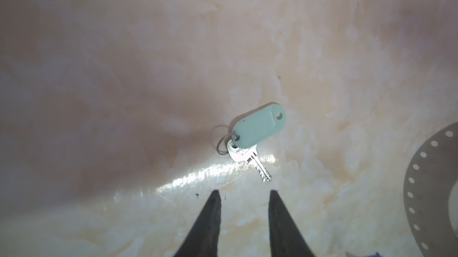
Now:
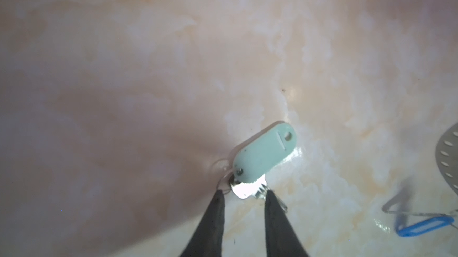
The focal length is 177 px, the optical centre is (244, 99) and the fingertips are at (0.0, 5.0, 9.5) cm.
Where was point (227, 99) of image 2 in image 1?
[234, 76]
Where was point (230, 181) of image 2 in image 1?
[227, 145]
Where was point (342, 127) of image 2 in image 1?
[324, 117]
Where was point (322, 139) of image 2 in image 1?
[306, 124]
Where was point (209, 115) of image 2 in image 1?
[218, 86]
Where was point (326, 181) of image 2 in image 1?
[306, 161]
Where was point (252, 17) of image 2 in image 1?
[262, 13]
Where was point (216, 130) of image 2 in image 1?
[222, 100]
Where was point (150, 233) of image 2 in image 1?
[158, 175]
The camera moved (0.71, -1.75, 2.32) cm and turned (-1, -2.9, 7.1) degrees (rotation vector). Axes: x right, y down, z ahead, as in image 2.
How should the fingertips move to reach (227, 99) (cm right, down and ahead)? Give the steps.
In image 1: (234, 76)
Lens distortion: small
With the camera's turn undone = (234, 76) rotated by (1, 2.9, -7.1) degrees = (240, 74)
Shift in y = 74 - 99 = -25 px
Pixels from centre = 74 - 99 = -25 px
Depth = (focal length × move down - pixels from centre × move ahead) / shift = (177 × (-1.75) - (-25) × 2.32) / (-25) = (-309.75 - (-58)) / (-25) = -251.75 / (-25) = 10.1 cm
Right of the camera = (x - centre x) × depth / focal length = (227 - 244) × 10.1 / 177 = -1.0 cm
Down from the camera = (y - centre y) × depth / focal length = (99 - 99) × 10.1 / 177 = 0.0 cm
Offset = (right, down, depth) - fingertips = (-1.0, 0.0, 10.1) - (0.0, 5.0, 9.5) = (-1.0, -5.0, 0.6) cm
Between the fingers? no
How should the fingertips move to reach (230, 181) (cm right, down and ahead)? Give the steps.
In image 1: (227, 145)
Lens distortion: small
With the camera's turn undone = (227, 145) rotated by (1, 2.9, -7.1) degrees = (242, 143)
Shift in y = 143 - 181 = -38 px
Pixels from centre = 143 - 99 = 44 px
Depth = (focal length × move down - pixels from centre × move ahead) / shift = (177 × (-1.75) - 44 × 2.32) / (-38) = (-309.75 - 102.08) / (-38) = -411.83 / (-38) = 10.8 cm
Right of the camera ≈ -0.9 cm
Down from the camera ≈ 4.7 cm
Offset = (right, down, depth) - fingertips = (-0.9, 4.7, 10.8) - (0.0, 5.0, 9.5) = (-0.9, -0.3, 1.3) cm
Between the fingers? maybe
